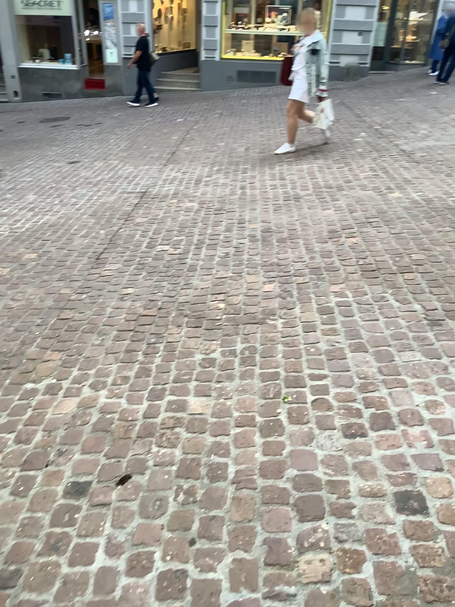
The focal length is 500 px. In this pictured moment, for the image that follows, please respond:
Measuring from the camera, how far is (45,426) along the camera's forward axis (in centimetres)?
219

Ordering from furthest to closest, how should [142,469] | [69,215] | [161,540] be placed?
[69,215] → [142,469] → [161,540]

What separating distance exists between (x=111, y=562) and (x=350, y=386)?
120 centimetres

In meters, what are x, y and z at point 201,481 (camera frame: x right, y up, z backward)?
(-0.09, -0.67, -1.84)

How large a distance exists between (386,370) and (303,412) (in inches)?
18.8

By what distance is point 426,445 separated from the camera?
187cm

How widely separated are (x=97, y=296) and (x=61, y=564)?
1.94 meters

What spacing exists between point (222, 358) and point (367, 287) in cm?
108

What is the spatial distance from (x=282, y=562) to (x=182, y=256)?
257 centimetres

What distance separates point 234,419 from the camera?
2121 mm

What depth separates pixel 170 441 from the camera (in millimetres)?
2041

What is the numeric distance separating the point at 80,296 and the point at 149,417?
55.3 inches

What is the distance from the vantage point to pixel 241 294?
314 centimetres

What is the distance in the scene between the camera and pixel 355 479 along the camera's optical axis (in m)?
1.76

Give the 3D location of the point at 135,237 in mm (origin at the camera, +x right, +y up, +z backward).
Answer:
(-773, 505, -4258)

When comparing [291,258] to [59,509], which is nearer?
[59,509]

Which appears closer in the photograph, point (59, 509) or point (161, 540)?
point (161, 540)

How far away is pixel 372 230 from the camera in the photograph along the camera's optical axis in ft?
12.8

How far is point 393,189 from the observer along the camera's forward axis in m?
4.76

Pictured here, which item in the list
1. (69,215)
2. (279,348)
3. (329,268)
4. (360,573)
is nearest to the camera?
(360,573)

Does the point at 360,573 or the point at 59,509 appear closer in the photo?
the point at 360,573

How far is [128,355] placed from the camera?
2.64 m

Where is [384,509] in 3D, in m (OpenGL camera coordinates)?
(0.51, -0.69, -1.64)
